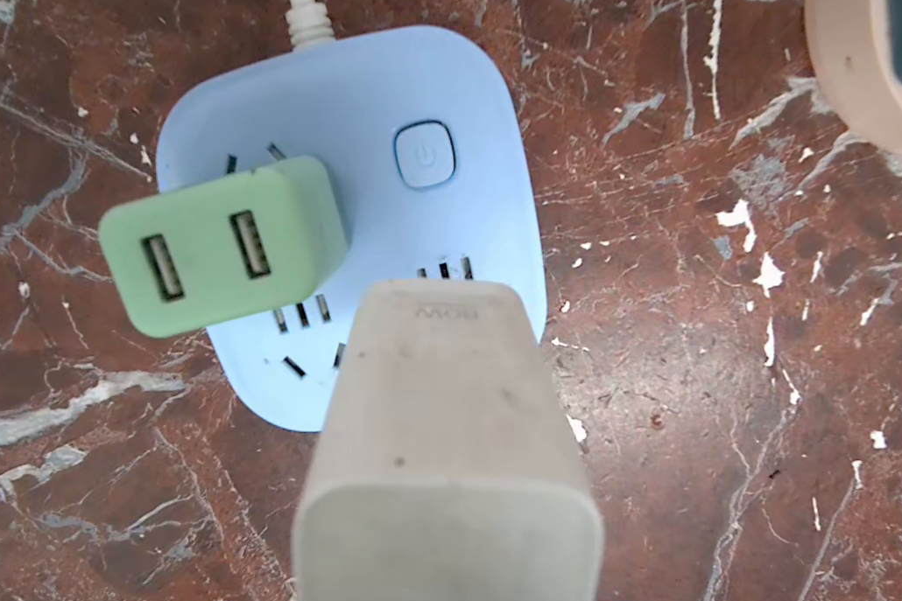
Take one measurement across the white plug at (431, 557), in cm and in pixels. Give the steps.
Real span ≈ 3.1 cm
Opposite edges: (293, 561), (601, 553)
Span in the image = sqrt((601 - 293)^2 + (561 - 553)^2) = 308 px
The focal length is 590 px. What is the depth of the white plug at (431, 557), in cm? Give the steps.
Distance from the camera = focal length * real span / span in the image = 590 * 3.1 / 308 = 5.9 cm
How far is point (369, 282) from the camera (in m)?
0.17
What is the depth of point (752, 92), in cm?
18.6
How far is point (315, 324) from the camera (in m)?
0.17
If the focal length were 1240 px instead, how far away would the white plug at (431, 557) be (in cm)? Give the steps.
Distance from the camera = focal length * real span / span in the image = 1240 * 3.1 / 308 = 12.5 cm
